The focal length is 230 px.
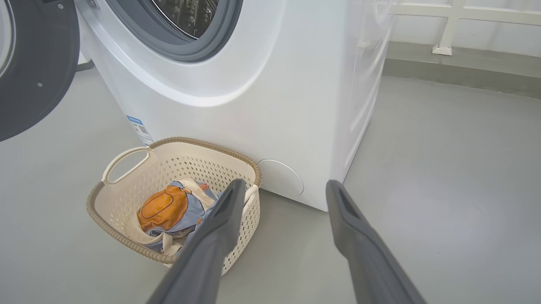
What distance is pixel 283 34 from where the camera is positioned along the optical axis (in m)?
0.290

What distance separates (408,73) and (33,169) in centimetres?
143.2

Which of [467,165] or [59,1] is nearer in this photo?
[59,1]

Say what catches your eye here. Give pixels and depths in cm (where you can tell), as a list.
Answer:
- steel drum [186,2]
- grey ring [214,48]
- round white cover [281,177]: 46.9 cm

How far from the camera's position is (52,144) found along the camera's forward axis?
0.862m

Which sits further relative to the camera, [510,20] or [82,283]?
[510,20]

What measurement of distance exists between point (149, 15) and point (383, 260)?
578 mm

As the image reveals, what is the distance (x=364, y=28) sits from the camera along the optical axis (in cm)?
30.4

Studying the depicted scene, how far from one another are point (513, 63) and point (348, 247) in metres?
1.235

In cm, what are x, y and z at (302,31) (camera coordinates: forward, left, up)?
(27.6, -3.7, 14.2)

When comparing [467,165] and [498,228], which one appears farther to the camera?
[467,165]

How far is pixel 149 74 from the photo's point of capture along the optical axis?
0.509 m

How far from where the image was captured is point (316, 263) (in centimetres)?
41.4

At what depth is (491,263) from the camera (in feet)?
1.220

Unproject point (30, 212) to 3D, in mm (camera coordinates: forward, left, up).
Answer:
(601, 655, -165)

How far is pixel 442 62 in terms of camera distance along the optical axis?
0.872m

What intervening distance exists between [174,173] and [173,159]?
0.035m

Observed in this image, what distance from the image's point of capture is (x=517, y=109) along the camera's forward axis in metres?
0.716
